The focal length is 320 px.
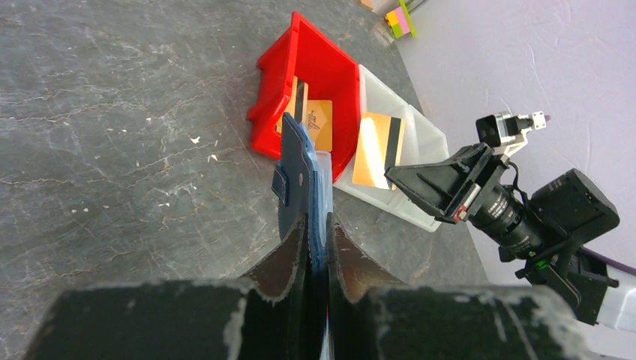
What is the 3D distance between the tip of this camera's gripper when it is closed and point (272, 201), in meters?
0.230

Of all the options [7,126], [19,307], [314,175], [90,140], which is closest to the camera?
[314,175]

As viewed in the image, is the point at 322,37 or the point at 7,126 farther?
the point at 322,37

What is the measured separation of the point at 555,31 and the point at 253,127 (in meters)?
0.639

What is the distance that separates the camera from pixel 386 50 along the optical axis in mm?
758

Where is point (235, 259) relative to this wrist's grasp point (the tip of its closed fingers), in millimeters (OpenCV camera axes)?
(-84, 58, 167)

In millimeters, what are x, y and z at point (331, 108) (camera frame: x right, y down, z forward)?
(11, -100, 449)

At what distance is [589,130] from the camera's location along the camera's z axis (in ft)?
2.005

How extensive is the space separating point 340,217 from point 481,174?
0.184 meters

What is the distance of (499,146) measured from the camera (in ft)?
1.295

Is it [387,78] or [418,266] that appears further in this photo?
[387,78]

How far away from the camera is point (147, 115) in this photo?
30.3 cm

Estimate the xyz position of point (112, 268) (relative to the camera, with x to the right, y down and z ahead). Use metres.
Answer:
(-0.159, 0.067, 0.244)

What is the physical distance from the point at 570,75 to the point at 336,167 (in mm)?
548

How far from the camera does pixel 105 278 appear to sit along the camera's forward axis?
23.8 centimetres

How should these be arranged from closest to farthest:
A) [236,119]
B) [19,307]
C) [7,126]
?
[19,307] → [7,126] → [236,119]

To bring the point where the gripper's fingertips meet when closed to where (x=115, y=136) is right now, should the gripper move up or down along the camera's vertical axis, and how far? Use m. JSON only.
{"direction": "up", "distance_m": 0.057}

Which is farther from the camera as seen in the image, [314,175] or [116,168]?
[116,168]

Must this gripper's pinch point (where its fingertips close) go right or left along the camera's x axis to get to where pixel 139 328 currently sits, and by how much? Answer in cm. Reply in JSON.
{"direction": "left", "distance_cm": 1.7}

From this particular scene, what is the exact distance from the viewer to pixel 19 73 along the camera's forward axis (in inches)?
9.64

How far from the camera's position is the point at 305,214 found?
5.57 inches

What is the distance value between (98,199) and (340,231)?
0.227m

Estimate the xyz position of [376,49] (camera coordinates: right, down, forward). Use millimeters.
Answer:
(120, -293, 723)

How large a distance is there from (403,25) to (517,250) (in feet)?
2.067

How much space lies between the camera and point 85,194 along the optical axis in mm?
248

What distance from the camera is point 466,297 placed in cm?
3.3

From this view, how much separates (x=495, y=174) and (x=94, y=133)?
39.5cm
